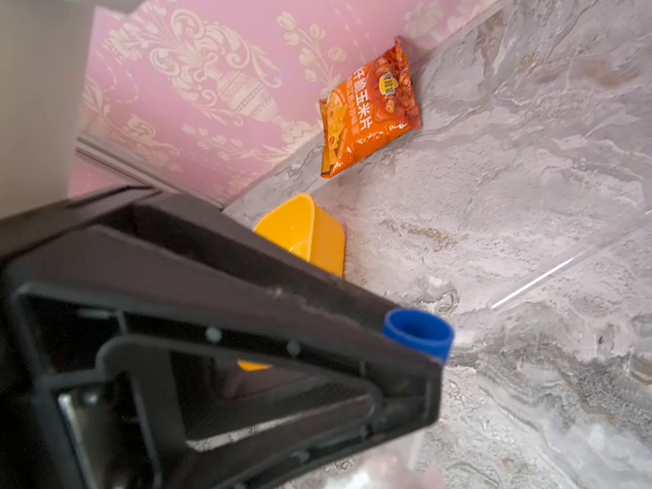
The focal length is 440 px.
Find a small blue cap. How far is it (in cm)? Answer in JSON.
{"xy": [420, 330], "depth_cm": 10.2}
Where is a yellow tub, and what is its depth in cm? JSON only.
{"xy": [321, 227], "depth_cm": 52.1}
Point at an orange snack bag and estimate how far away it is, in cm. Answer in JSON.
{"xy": [368, 111], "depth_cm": 54.4}
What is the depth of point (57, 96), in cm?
9.8
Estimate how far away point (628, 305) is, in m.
0.300
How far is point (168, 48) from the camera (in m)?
0.615
